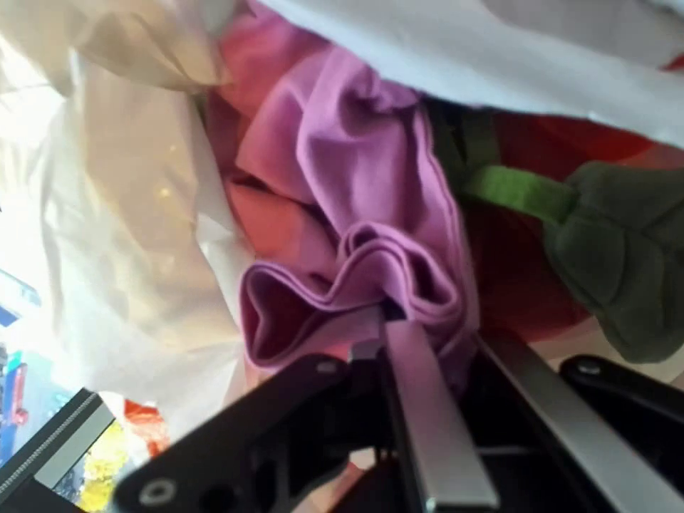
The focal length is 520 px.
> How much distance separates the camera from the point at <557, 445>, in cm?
approx. 9.0 centimetres
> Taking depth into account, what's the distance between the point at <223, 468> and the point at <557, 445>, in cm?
approx. 5.6 centimetres
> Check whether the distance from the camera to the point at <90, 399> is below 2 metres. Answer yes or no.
yes
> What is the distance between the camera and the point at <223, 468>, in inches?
approx. 3.3 inches
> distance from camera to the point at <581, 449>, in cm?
approx. 8.6 centimetres
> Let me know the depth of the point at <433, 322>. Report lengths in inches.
approx. 5.2 inches
